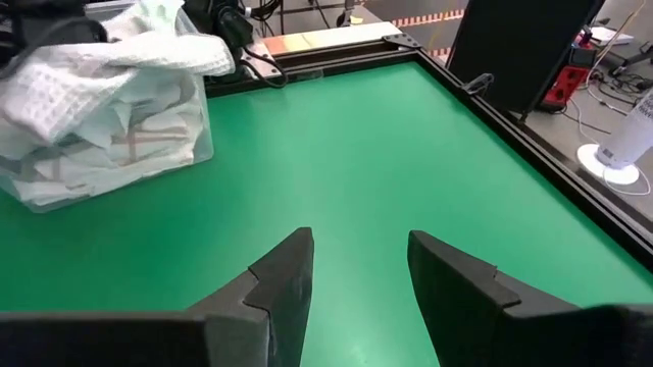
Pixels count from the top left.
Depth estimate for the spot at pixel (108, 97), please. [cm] 30.0 cm
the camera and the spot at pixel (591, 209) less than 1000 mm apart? yes
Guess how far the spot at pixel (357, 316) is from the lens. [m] 0.321 m
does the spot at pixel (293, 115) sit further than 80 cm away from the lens no
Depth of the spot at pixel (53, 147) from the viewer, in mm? 325 mm
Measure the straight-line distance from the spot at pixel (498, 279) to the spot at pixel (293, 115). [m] 0.481 m
